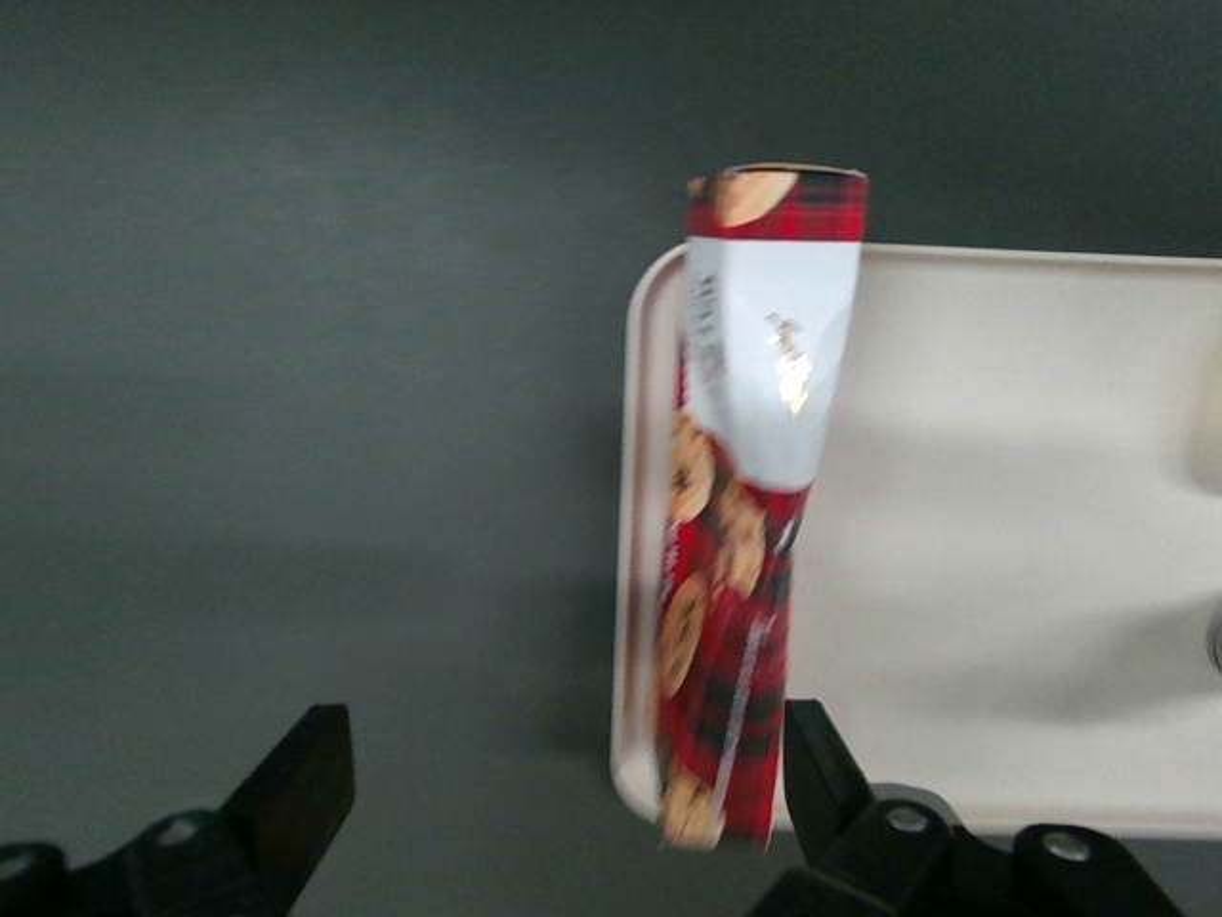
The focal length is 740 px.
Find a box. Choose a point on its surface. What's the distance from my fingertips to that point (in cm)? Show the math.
Where the fingertips would meet: at (561, 705), depth: about 16.3 cm
Box: at (749, 497), depth: about 24.2 cm
Ahead = object depth - fingertip depth = 24.2 - 16.3 = 7.9 cm
Right of the fingertips: about 5.6 cm
Down from the fingertips: about -4.3 cm
Distance = sqrt(ahead^2 + right^2 + down^2) = sqrt(7.9^2 + 5.6^2 + (-4.3)^2) = 10.6 cm
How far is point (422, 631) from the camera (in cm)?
33.7
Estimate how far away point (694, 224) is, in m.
0.233
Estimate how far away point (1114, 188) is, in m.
0.307
